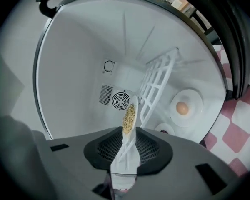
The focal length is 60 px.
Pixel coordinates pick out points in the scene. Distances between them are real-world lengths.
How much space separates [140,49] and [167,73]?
0.291 ft

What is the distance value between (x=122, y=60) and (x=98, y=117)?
0.931ft

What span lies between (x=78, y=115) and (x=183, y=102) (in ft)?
1.312

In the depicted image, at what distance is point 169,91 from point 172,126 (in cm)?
16.4

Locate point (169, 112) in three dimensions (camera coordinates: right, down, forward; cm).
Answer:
(22.3, 6.6, 27.1)

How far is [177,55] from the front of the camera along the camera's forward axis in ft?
0.252

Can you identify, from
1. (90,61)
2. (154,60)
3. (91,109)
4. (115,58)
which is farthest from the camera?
(91,109)

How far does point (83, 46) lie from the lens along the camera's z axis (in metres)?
0.104

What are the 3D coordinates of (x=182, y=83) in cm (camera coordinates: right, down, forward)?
(23.3, -6.8, 19.6)

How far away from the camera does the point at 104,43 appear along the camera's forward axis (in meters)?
0.127

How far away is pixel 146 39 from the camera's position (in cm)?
7.7

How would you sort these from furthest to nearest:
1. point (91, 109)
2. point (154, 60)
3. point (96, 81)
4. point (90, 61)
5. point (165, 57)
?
point (91, 109)
point (96, 81)
point (90, 61)
point (154, 60)
point (165, 57)

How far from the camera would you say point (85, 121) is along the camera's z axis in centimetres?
26.6

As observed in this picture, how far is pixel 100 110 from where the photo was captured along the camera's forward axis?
0.293m

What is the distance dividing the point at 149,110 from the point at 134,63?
192 mm

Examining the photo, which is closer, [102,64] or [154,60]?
[154,60]

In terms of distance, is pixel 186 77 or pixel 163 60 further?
pixel 186 77

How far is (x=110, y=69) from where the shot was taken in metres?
0.232

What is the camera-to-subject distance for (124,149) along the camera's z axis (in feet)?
0.502

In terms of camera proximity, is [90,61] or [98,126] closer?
[90,61]

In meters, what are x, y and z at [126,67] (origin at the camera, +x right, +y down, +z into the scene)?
(0.003, -0.126, 0.229)

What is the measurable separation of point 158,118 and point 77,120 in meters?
0.370

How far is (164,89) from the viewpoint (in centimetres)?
25.7
